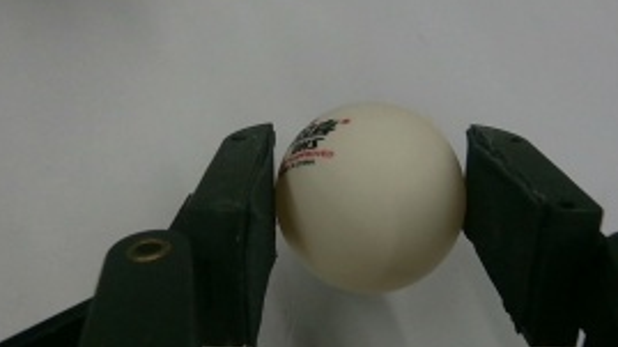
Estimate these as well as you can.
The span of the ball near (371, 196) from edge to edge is 32 millimetres.
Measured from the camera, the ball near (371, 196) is 75 millimetres away.
